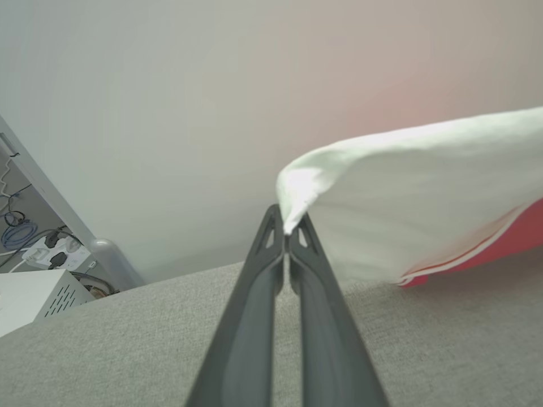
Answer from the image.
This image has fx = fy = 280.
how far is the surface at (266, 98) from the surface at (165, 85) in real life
125 millimeters
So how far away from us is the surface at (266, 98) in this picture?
357 millimeters
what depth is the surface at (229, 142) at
390 millimeters
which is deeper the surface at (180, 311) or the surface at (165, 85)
the surface at (165, 85)
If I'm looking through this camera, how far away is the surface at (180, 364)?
188 millimeters
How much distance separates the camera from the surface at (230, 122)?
371 millimeters
